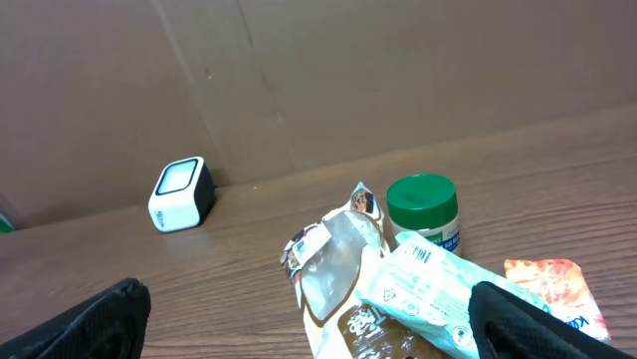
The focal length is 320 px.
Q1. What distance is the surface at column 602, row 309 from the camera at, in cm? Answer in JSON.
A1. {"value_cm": 25.0}

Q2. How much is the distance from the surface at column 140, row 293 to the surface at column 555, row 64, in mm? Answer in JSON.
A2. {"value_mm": 645}

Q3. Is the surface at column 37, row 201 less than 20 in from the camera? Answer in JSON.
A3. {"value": false}

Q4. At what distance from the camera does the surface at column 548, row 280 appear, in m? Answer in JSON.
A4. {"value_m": 0.255}

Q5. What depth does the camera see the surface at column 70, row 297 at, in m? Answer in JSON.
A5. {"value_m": 0.478}

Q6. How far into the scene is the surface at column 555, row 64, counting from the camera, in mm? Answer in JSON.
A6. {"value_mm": 514}

